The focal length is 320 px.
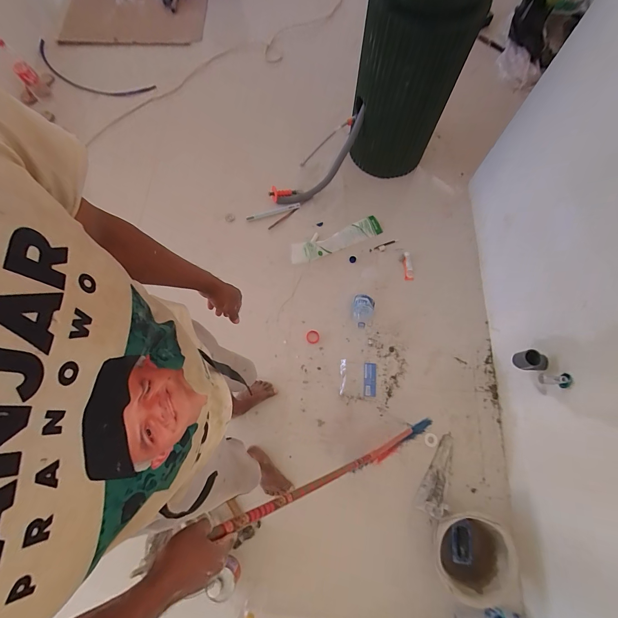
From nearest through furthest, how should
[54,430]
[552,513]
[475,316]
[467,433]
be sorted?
[54,430] < [552,513] < [467,433] < [475,316]

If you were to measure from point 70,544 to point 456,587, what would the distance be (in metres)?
1.29

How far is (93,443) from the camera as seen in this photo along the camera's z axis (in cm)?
21.8

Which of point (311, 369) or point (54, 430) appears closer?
point (54, 430)

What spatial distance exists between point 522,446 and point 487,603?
0.52 meters

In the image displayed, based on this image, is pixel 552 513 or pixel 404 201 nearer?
pixel 552 513

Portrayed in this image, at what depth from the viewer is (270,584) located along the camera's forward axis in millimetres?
1148

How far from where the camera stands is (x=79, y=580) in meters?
0.20

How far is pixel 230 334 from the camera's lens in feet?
4.59

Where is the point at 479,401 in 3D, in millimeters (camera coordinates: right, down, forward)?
(709, 387, 1336)

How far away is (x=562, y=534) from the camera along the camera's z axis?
104.0cm

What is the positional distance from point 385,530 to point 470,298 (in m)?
1.02

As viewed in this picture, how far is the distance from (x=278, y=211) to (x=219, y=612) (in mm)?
1732

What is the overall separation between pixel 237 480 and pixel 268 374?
64.8 centimetres

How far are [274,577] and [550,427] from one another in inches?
43.94

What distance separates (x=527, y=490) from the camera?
1166 millimetres

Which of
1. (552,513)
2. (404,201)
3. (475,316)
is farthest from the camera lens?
(404,201)

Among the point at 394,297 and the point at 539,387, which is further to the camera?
the point at 394,297

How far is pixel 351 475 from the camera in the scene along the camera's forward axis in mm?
1277

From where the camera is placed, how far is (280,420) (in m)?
1.32

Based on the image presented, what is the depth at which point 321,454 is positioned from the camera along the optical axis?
49.66 inches

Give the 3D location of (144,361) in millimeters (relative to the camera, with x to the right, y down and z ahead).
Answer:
(-150, 48, 292)

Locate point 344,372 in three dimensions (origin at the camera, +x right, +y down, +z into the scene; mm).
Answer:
(152, 272, 1374)
